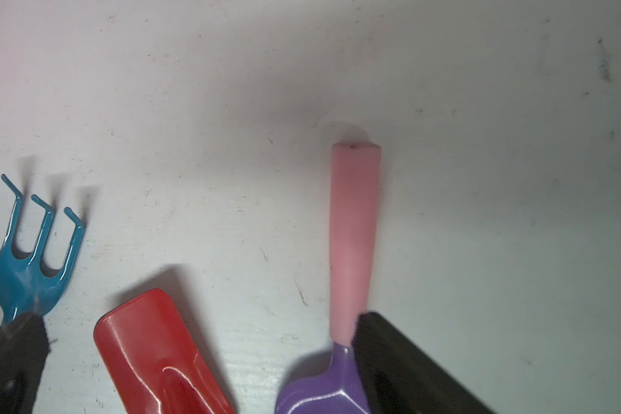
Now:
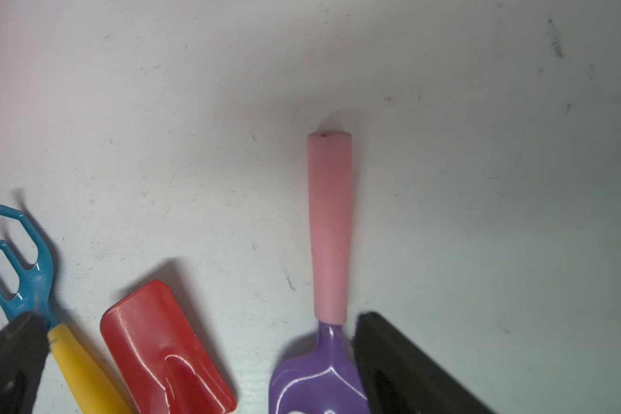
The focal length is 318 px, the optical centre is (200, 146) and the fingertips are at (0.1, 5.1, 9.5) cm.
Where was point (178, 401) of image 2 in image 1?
out of view
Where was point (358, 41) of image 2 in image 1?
[391, 45]
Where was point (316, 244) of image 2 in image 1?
[336, 261]
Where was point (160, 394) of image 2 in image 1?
[154, 407]
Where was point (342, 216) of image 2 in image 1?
[366, 234]
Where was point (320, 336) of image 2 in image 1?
[334, 357]
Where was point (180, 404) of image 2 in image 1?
out of view
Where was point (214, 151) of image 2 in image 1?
[227, 151]
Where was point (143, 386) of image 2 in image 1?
[137, 398]
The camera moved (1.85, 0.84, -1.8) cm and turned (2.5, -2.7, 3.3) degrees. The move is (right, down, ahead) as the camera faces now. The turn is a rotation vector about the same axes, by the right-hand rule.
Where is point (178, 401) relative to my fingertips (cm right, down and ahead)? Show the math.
In image 1: out of view, so can't triangulate
Depth: about 21.4 cm
Right of the camera: about -1.5 cm
Down from the camera: about 16.0 cm
Offset = (right, down, depth) - fingertips = (-1.5, 16.0, 21.4) - (0.1, 5.1, 9.5) = (-1.6, 10.9, 11.9) cm
Between the fingers? no
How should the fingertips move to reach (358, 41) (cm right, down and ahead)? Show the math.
In image 1: (391, 45)
Lens distortion: small
Corrected for the turn = (391, 45) rotated by (-2.5, 2.7, -3.3) degrees = (403, 46)
Shift in x = 403 - 358 = 45 px
Pixels from centre = 403 - 200 = 203 px
Depth = (focal length * move right - pixels from centre * move ahead) / shift = (318 * 1.85 - 203 * (-1.8)) / 45 = (588.3 - (-365.4)) / 45 = 953.7 / 45 = 21.2 cm
Right of the camera: about 10.6 cm
Down from the camera: about -6.6 cm
Offset = (right, down, depth) - fingertips = (10.6, -6.6, 21.2) - (0.1, 5.1, 9.5) = (10.5, -11.7, 11.7) cm
Between the fingers? no
